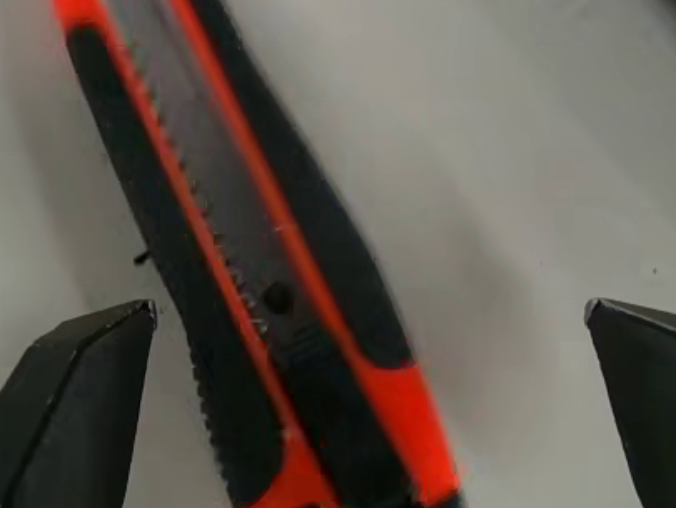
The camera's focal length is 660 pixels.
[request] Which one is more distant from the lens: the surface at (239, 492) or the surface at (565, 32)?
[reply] The surface at (565, 32) is the more distant one.
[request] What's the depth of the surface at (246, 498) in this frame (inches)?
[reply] Roughly 3.7 in from the viewpoint.
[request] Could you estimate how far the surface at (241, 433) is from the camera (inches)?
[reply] Depth: 3.8 in.
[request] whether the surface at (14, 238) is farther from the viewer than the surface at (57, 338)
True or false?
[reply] true
